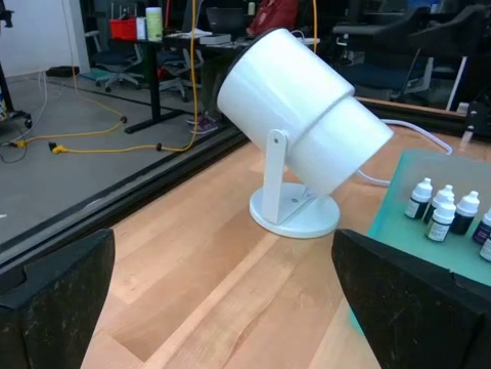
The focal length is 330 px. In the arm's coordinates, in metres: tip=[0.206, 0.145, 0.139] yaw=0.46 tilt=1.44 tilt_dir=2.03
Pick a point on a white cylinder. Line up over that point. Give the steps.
White cylinder: pixel (285, 93)
Going straight down, the gripper lands: below the image
Offset right in the image ≈ 0.071 m
Offset up in the image ≈ 0.219 m
Image right, in the arm's axes = (cos(yaw), sin(yaw)) = (cos(0.46), sin(0.46)) = (0.896, 0.444)
Image up, in the arm's axes = (-sin(yaw), cos(yaw)) = (-0.444, 0.896)
Move = offset right × image right + offset up × image up = 0.071 × (0.896, 0.444) + 0.219 × (-0.444, 0.896) = (-0.034, 0.228) m
Target = tip + move = (0.206, 0.145) + (-0.034, 0.228) = (0.172, 0.373) m
Distance to move = √((-0.034)² + 0.228²) = 0.231 m
Lined up already (within 0.02 m)? 0.231 ≥ 0.02, so no
